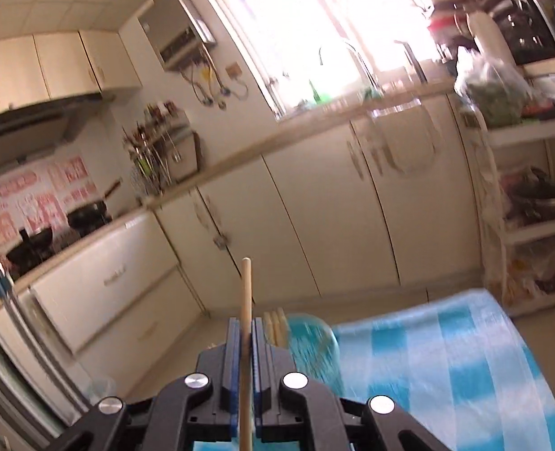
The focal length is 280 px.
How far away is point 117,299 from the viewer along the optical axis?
1.055m

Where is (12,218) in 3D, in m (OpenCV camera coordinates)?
(-1.524, -0.107, 1.057)

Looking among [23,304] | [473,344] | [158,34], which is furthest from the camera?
[158,34]

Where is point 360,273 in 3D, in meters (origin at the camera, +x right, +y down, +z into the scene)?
(0.342, 0.188, 1.087)

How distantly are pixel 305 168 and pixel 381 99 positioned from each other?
0.382m

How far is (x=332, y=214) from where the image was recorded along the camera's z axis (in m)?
1.036

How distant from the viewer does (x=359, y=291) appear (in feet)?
3.679

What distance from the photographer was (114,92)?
1.489 m

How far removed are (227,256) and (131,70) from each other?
1.603m

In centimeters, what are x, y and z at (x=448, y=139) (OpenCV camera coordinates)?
(57.6, -30.1, 76.5)

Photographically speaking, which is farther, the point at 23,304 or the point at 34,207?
the point at 34,207

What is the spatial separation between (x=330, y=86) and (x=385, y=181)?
0.772m

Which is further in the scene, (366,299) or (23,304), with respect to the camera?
(366,299)

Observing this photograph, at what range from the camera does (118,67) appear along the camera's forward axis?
59.88 inches

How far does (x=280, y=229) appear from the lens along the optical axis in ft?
3.769

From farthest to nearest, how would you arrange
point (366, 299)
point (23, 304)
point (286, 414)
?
point (366, 299)
point (23, 304)
point (286, 414)

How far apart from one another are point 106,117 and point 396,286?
2.229 metres

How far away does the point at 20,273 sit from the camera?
881 millimetres

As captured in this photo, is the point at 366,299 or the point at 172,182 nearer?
the point at 366,299

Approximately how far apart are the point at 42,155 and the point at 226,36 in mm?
1402

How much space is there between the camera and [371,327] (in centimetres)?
40.2

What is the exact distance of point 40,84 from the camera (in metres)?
0.983

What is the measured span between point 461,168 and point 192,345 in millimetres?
1481
